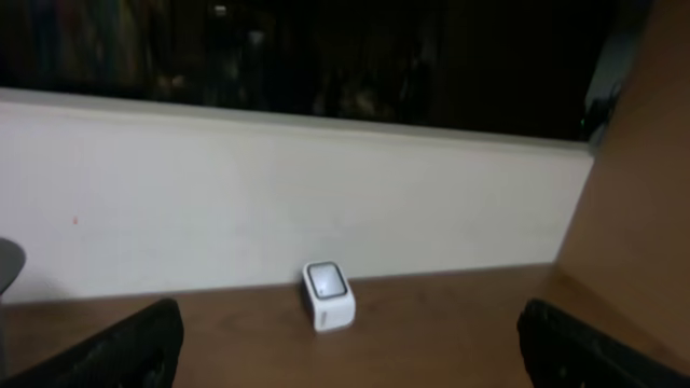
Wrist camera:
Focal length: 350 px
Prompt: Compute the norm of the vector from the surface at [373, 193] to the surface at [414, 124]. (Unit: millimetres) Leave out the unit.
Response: 186

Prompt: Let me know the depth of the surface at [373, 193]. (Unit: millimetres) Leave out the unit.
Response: 775

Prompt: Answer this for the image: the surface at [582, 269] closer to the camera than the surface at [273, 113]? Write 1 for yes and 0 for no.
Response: 0

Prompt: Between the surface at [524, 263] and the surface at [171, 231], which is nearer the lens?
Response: surface at [171, 231]

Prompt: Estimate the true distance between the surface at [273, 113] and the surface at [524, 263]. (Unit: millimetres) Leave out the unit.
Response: 846

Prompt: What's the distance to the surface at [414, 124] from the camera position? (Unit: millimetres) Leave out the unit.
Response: 800

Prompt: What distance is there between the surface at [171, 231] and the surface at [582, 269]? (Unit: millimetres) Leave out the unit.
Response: 1078

